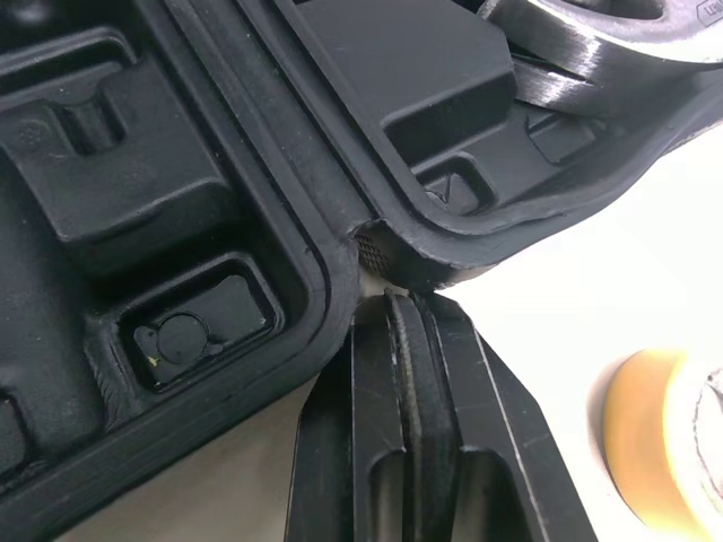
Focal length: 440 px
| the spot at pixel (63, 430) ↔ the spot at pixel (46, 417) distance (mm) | 4 |
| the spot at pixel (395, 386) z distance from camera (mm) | 65 |
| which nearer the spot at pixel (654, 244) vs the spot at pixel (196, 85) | spot at pixel (196, 85) |
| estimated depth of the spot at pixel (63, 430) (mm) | 74 |
